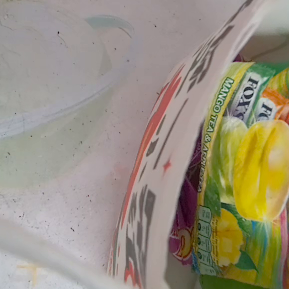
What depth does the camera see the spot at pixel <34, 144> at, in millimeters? Approximately 349 millimeters
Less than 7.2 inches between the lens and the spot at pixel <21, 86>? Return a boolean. False
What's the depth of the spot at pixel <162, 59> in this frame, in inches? Approximately 15 inches
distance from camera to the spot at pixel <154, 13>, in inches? Approximately 15 inches
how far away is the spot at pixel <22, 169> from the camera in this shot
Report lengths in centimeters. Approximately 34 centimeters
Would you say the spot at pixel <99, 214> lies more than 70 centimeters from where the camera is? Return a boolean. False
